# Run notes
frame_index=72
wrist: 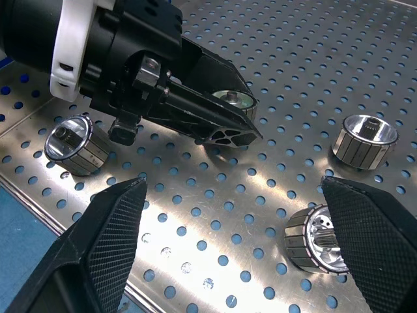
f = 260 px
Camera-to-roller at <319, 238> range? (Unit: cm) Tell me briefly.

It's roughly 14.7 centimeters from the lens.

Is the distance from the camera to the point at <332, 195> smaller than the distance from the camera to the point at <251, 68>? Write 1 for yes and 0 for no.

1

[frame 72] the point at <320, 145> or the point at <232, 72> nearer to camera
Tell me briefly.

That's the point at <232, 72>.

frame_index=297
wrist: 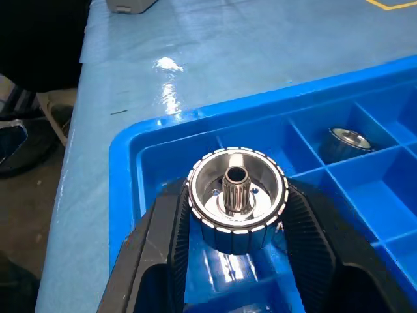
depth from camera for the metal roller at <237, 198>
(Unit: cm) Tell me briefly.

Depth: 8.6 centimeters.

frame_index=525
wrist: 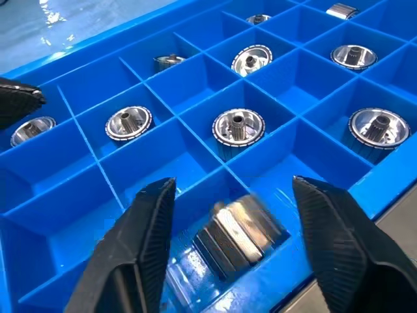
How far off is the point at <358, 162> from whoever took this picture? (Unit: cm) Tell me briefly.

About 13.2 centimeters.

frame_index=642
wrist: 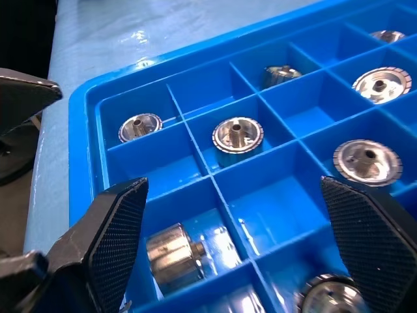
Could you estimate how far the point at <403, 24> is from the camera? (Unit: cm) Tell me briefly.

Estimated at 21.7 centimeters.

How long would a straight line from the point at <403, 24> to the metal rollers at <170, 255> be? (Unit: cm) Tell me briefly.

That's roughly 26.4 centimeters.

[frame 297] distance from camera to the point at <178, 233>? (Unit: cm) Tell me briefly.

Maybe 6.9 centimeters.

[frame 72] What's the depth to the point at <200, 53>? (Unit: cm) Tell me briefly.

The depth is 17.2 centimeters.

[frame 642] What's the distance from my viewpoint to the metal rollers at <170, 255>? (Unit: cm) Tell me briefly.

Depth: 12.4 centimeters.

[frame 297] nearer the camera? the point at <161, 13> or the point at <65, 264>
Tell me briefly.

The point at <65, 264> is closest.

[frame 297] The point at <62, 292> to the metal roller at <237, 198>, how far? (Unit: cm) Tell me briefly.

It comes to 13.7 centimeters.

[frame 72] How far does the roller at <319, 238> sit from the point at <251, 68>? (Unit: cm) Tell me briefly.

17.6 centimeters or so.

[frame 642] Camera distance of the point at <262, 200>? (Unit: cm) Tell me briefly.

The camera is 16.7 centimeters from the point at <262, 200>.

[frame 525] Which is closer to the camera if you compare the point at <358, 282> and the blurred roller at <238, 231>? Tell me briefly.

The point at <358, 282> sits closer.

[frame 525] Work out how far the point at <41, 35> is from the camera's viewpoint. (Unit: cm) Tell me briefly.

It's roughly 34.8 centimeters from the lens.

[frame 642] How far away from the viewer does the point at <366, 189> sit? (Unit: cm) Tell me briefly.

I'd estimate 7.9 centimeters.

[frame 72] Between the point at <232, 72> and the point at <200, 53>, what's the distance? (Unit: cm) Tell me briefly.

Roughly 2.8 centimeters.

